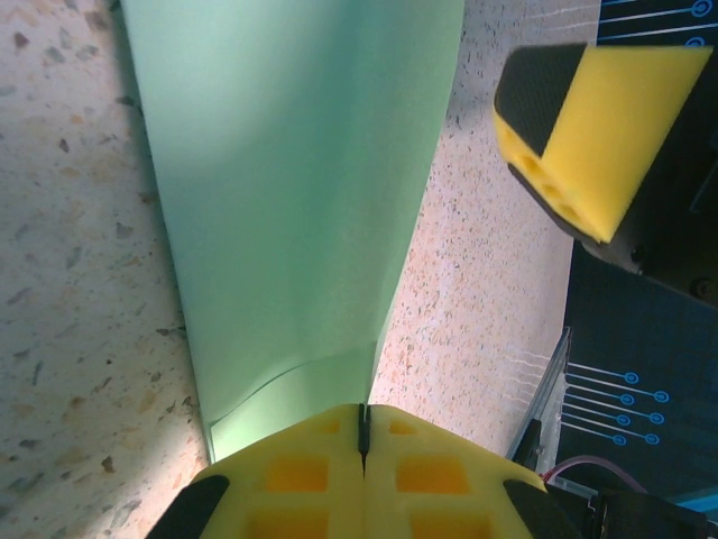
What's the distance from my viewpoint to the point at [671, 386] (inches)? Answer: ~23.5 in
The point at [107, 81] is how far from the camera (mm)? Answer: ~70 mm
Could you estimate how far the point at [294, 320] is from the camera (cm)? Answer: ~11.4 cm
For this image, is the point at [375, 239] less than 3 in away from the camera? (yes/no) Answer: no
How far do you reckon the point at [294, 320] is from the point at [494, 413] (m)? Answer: ~0.261 m
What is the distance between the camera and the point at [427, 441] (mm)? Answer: ~73 mm
